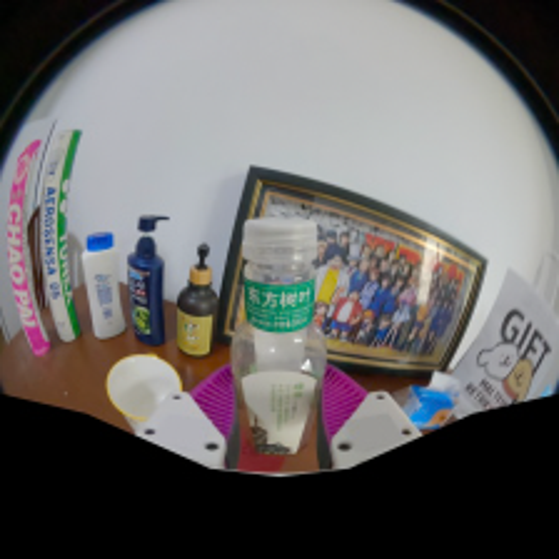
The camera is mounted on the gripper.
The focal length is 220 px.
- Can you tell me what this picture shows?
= A gripper reaches around a clear bottle with a green label on a brown surface, with a framed group photo, several other bottles, a white cup and some upright books or packages around it against a pale wall.
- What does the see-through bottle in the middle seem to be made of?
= It seems to be made of clear plastic.
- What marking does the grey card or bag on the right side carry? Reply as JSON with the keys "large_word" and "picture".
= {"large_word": "GIFT", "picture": "cartoon characters"}
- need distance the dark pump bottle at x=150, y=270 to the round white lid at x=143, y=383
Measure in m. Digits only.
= 0.169
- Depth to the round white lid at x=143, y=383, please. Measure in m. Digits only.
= 0.220
